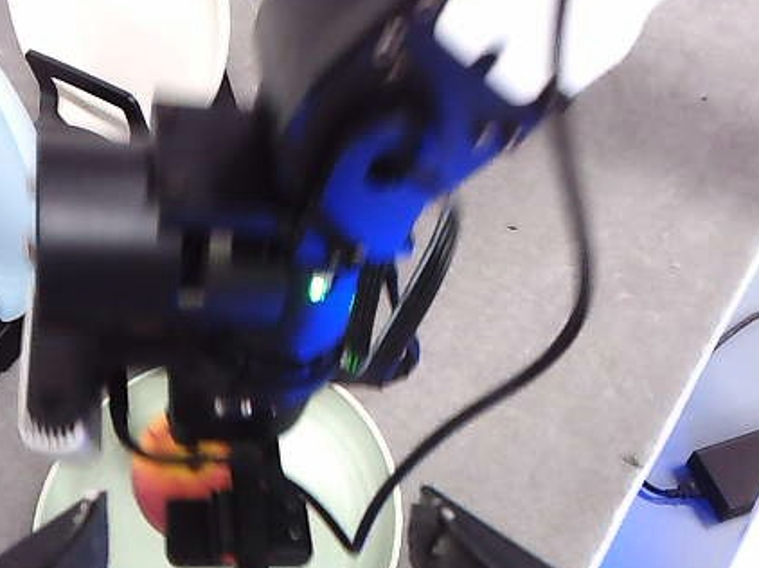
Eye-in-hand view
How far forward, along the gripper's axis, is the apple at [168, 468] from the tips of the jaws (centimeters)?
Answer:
19.7
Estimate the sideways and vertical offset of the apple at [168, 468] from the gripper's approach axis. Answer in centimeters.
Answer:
4.0 to the left; 9.8 down
